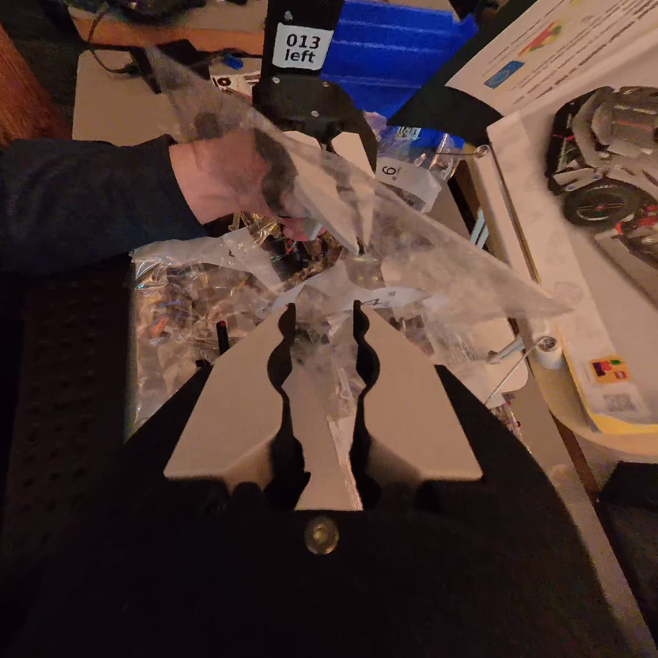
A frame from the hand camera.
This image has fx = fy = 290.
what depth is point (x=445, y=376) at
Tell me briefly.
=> Along the camera's viewing axis, point (x=445, y=376) is 90 millimeters out.
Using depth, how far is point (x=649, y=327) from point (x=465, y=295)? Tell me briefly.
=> The direct distance between point (x=649, y=327) and point (x=465, y=295) works out to 121 millimeters.
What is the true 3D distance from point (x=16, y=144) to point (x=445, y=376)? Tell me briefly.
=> The 3D distance between point (x=16, y=144) and point (x=445, y=376) comes to 413 millimeters.
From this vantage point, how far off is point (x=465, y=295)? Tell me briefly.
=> In this image, the depth of point (x=465, y=295) is roughly 180 millimeters.
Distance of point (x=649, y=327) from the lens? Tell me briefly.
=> Point (x=649, y=327) has a depth from the camera of 186 millimeters.
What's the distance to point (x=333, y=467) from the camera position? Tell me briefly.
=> Point (x=333, y=467) appears at a camera distance of 319 millimeters.
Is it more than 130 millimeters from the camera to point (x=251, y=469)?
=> no
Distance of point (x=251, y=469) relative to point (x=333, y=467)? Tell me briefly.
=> The distance of point (x=333, y=467) from point (x=251, y=469) is about 282 millimeters.
